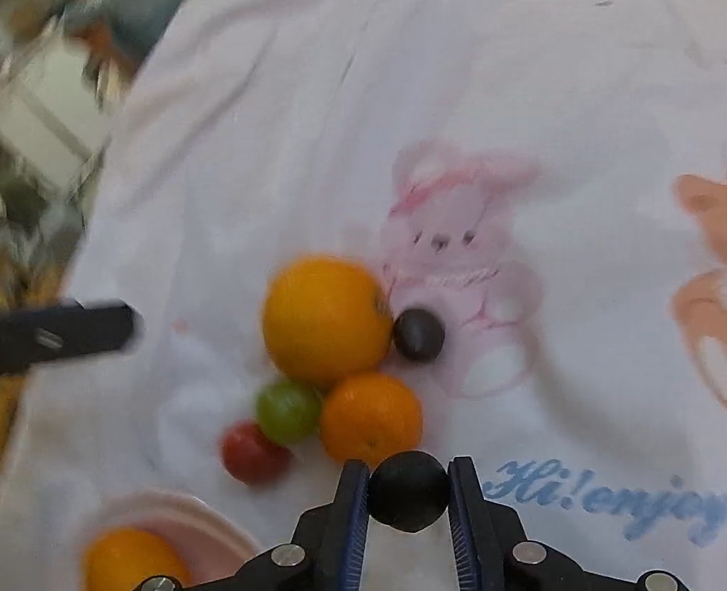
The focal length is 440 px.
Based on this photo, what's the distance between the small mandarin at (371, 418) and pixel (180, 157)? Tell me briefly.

About 11.8 inches apart.

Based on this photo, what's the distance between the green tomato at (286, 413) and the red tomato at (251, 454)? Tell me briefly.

About 1.2 inches apart.

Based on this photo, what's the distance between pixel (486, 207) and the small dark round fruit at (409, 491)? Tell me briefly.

About 6.2 inches apart.

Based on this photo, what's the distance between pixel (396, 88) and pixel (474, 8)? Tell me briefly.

About 5.5 inches apart.

